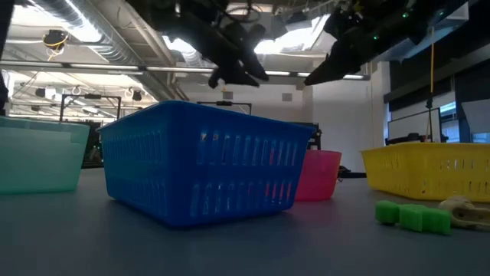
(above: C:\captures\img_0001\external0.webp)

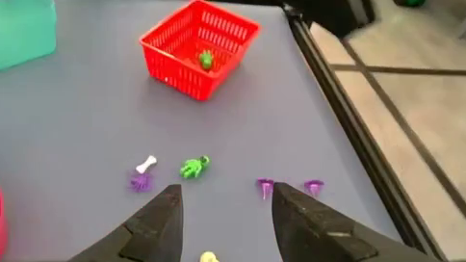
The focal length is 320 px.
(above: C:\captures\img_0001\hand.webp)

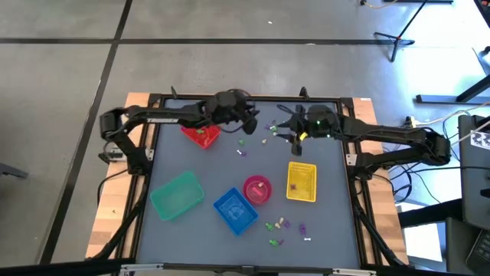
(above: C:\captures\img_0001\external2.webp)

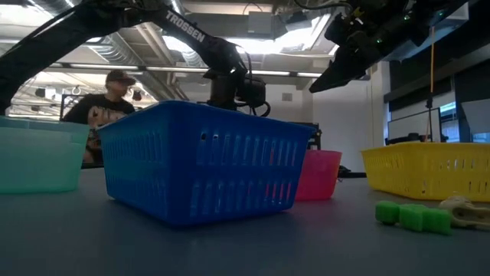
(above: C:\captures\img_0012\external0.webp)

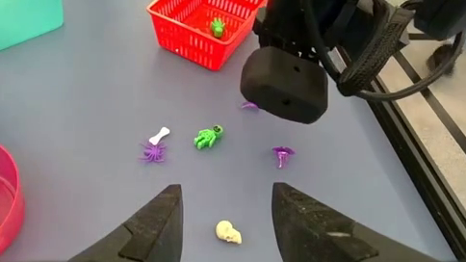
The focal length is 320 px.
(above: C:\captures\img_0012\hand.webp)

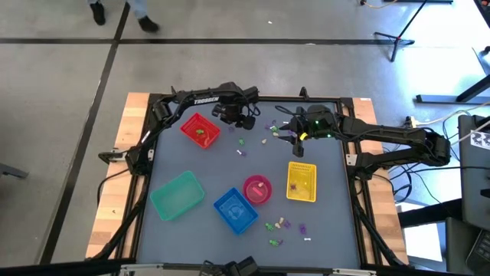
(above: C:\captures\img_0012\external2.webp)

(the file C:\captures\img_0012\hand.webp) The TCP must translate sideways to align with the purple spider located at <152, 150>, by 5.5 centimetres left.
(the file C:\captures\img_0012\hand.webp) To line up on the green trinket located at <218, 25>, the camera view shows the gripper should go up.
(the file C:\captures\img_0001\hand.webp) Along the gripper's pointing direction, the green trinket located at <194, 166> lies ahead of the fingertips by 21.9 centimetres.
